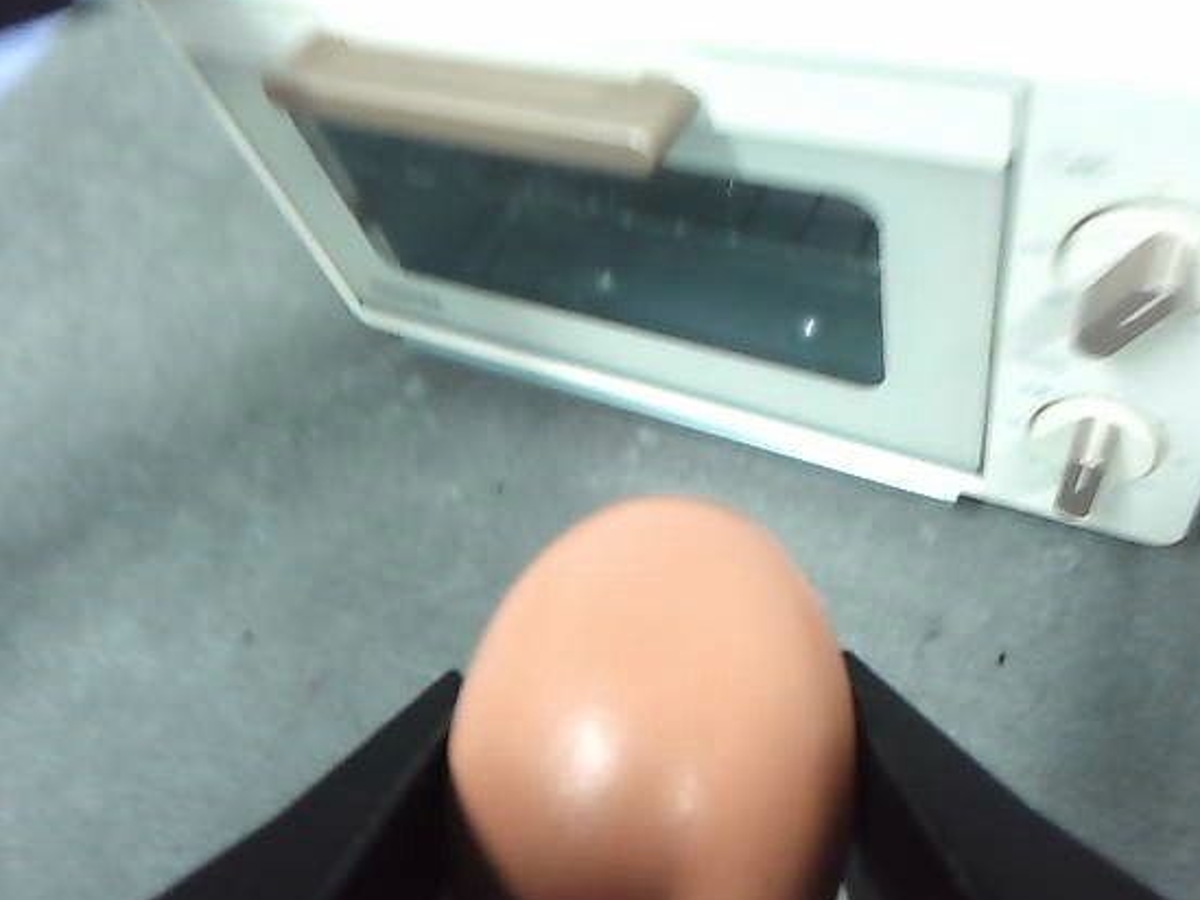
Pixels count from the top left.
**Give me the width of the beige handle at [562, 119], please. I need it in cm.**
About 2.4 cm, judging by the image.

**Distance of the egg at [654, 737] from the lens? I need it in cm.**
Somewhere near 8.4 cm.

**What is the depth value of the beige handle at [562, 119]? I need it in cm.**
I'd estimate 25.6 cm.

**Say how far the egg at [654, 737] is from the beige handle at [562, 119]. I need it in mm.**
They're about 207 mm apart.

